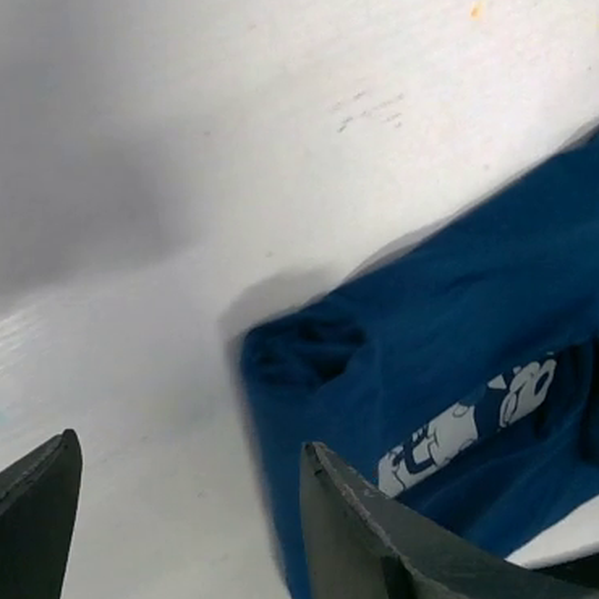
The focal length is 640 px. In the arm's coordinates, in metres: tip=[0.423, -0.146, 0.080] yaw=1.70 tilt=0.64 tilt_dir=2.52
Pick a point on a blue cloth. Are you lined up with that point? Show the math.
Blue cloth: at (546, 348)
Where the gripper would land if lowered vertically: (104, 355)
Error right in the image ≈ 0.204 m
Error up in the image ≈ -0.029 m
Image right, in the arm's axes = (cos(yaw), sin(yaw)) = (cos(1.70), sin(1.70)) = (-0.129, 0.992)
Image up, in the arm's axes = (-sin(yaw), cos(yaw)) = (-0.992, -0.129)
Move = error right × image right + error up × image up = 0.204 × (-0.129, 0.992) + (-0.029) × (-0.992, -0.129) = (0.002, 0.206) m
Goal = tip + move = (0.423, -0.146) + (0.002, 0.206) = (0.425, 0.060) m
Length of the move = √(0.002² + 0.206²) = 0.206 m
Lined up (within 0.02 m)? 0.206 ≥ 0.02, so no
